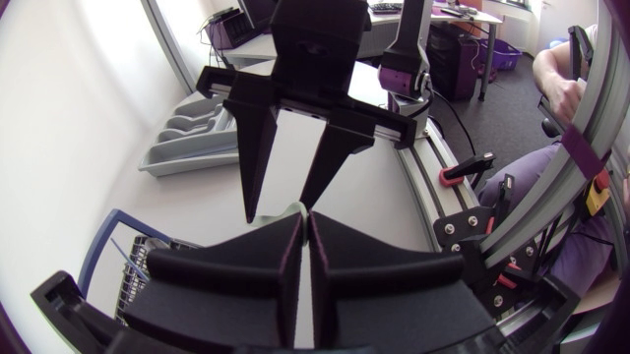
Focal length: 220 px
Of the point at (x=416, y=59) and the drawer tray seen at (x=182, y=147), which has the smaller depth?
point at (x=416, y=59)
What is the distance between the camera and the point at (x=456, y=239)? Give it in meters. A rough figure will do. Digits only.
0.22
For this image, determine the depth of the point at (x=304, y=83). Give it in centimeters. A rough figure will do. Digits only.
13
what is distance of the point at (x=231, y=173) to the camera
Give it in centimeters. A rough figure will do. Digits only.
46
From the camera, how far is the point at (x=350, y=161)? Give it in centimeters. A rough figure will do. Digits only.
41
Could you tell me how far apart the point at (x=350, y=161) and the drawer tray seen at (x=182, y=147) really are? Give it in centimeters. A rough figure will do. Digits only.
44
